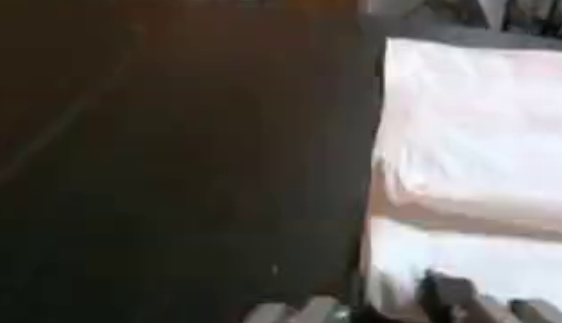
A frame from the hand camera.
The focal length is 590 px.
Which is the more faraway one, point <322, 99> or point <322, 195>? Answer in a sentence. Point <322, 99> is the farther one.
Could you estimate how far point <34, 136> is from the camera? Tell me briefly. Roughly 339 millimetres.
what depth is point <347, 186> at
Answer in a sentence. The depth is 308 millimetres.
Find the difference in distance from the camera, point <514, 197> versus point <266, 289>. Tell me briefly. by 39 millimetres
